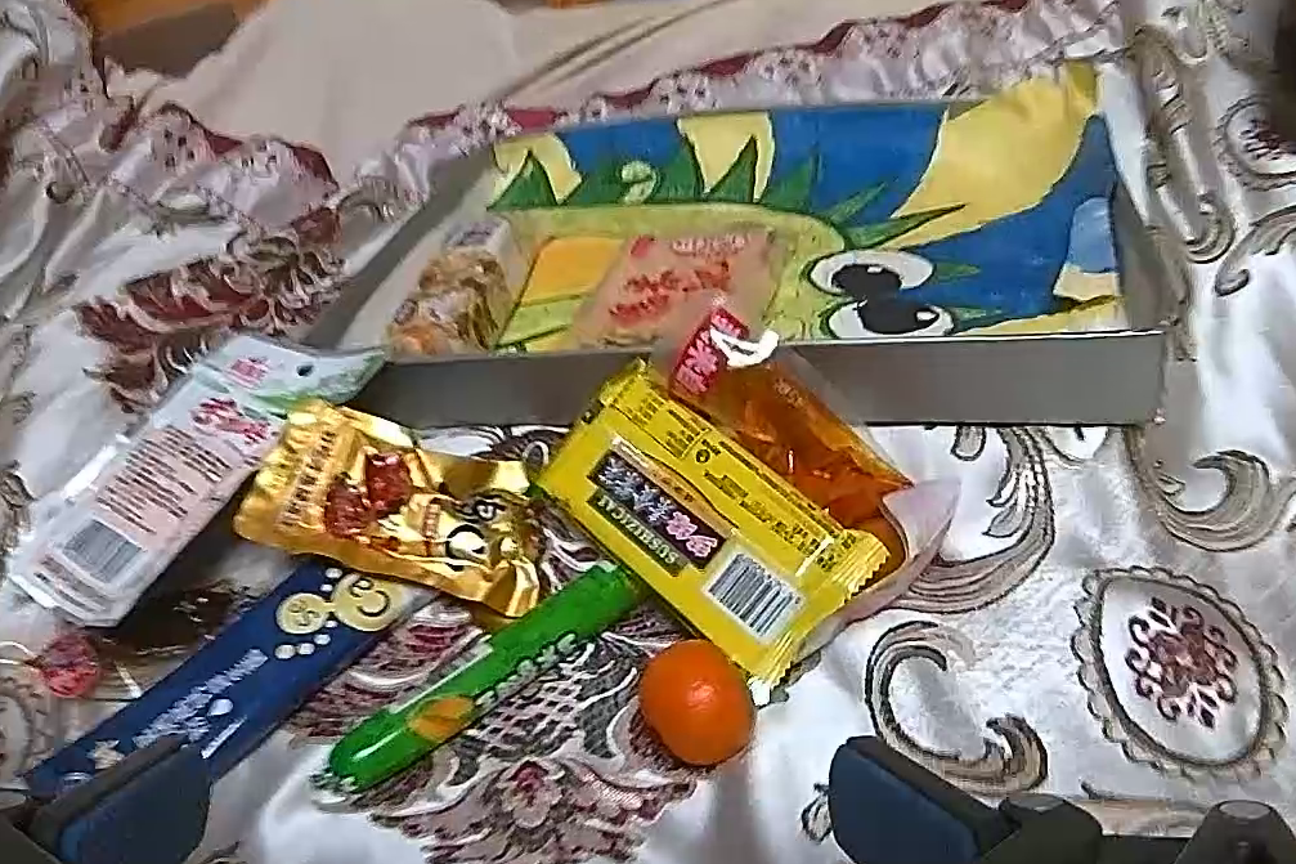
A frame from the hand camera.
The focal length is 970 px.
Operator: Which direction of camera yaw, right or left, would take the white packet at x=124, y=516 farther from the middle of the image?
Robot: right
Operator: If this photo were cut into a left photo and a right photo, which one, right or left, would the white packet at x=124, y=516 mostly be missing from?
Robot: right
